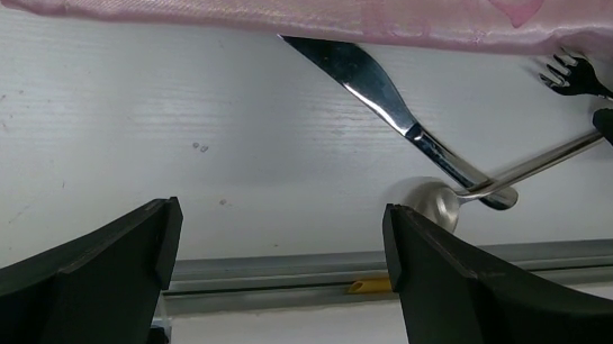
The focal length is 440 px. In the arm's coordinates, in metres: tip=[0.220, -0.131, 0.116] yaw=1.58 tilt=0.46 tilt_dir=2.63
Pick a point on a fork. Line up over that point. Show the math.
Fork: pixel (575, 79)
Where the gripper would land: (241, 102)
Error right in the image ≈ 0.211 m
Error up in the image ≈ 0.002 m
Image right, in the arm's axes = (cos(yaw), sin(yaw)) = (cos(1.58), sin(1.58)) = (-0.009, 1.000)
Image up, in the arm's axes = (-sin(yaw), cos(yaw)) = (-1.000, -0.009)
Move = error right · image right + error up · image up = 0.211 · (-0.009, 1.000) + 0.002 · (-1.000, -0.009) = (-0.004, 0.211) m
Target = tip + move = (0.220, -0.131) + (-0.004, 0.211) = (0.216, 0.080) m
Distance to move = √((-0.004)² + 0.211²) = 0.211 m
Lined up before moving (within 0.02 m)? 0.211 ≥ 0.02, so no
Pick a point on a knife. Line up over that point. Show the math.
Knife: pixel (345, 62)
Where the gripper would land: (241, 102)
Error right in the image ≈ 0.058 m
Error up in the image ≈ 0.020 m
Image right, in the arm's axes = (cos(yaw), sin(yaw)) = (cos(1.58), sin(1.58)) = (-0.009, 1.000)
Image up, in the arm's axes = (-sin(yaw), cos(yaw)) = (-1.000, -0.009)
Move = error right · image right + error up · image up = 0.058 · (-0.009, 1.000) + 0.020 · (-1.000, -0.009) = (-0.021, 0.058) m
Target = tip + move = (0.220, -0.131) + (-0.021, 0.058) = (0.199, -0.073) m
Distance to move = √((-0.021)² + 0.058²) = 0.062 m
Lined up before moving (within 0.02 m)? 0.062 ≥ 0.02, so no
